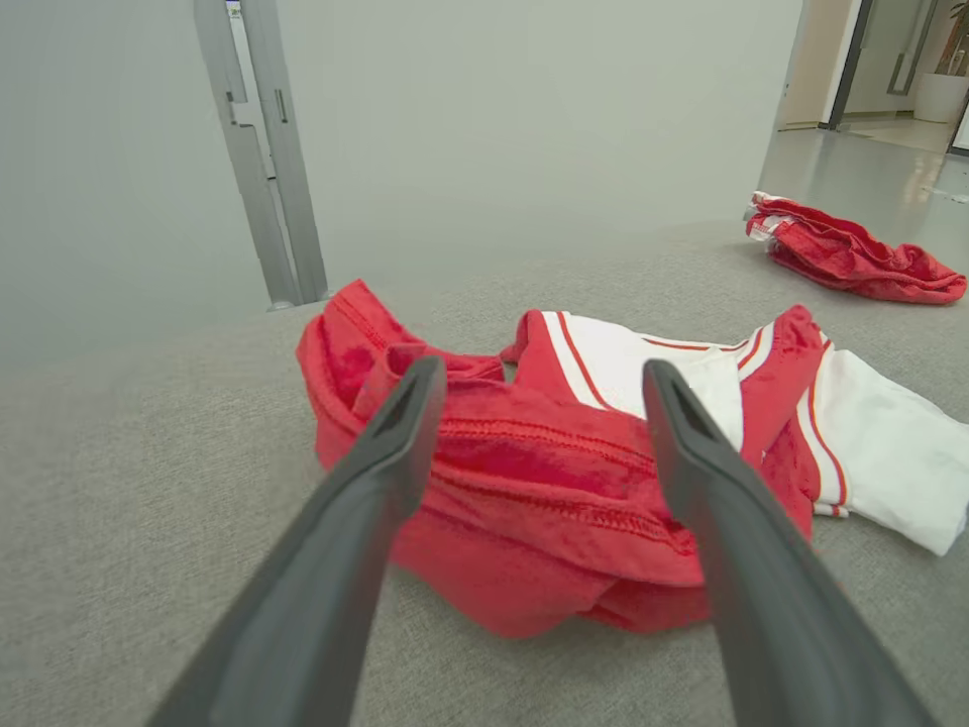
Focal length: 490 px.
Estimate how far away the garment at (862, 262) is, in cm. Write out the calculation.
Actual size ~ 20.1 cm
Edge pixels: (749, 222), (960, 298)
Size in the image = sqrt((960 - 749)**2 + (298 - 222)**2) = 224 px
Distance = focal length * actual size / size in the image = 490 * 20.1 / 224 = 44.0 cm
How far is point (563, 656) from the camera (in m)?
0.18
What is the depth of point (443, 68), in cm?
65.4
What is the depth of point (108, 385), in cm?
29.4
